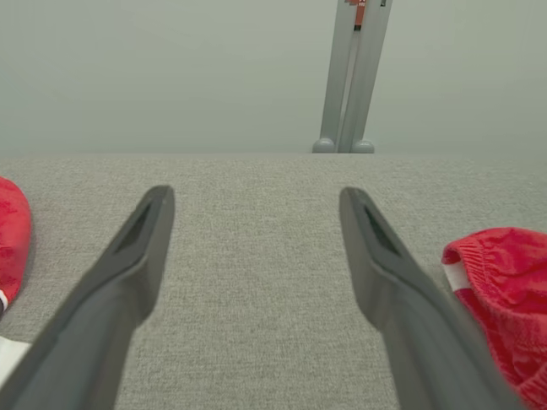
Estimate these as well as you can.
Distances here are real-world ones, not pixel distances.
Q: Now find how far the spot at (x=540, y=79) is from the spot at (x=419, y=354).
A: 79.2cm
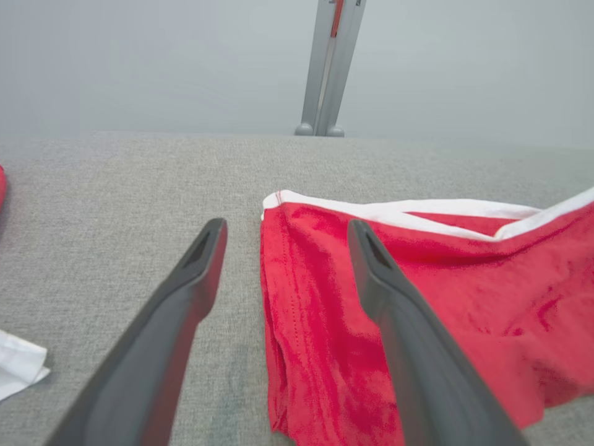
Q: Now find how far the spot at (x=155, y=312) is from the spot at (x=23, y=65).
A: 67.3cm
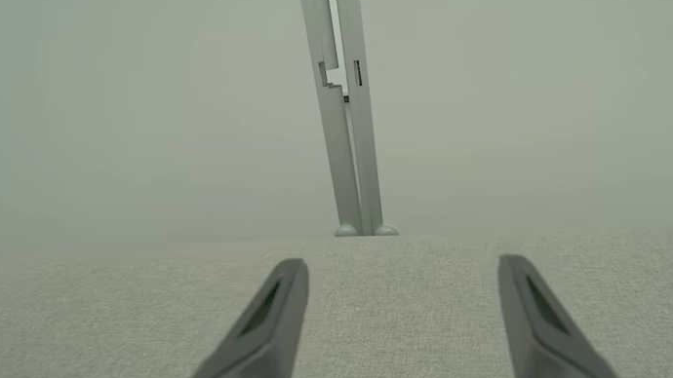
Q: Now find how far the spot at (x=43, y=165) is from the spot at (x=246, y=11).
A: 47.0cm
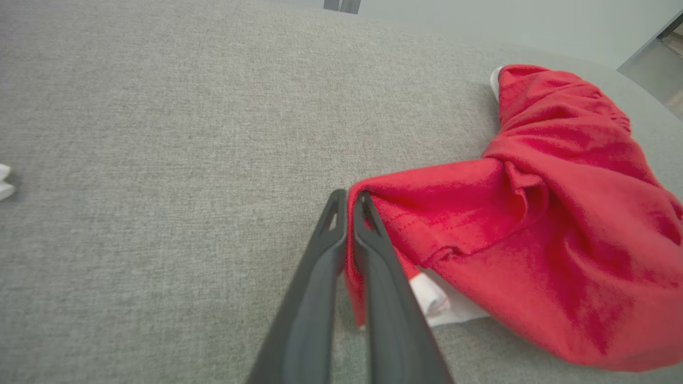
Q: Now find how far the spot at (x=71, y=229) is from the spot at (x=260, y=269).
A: 8.3cm
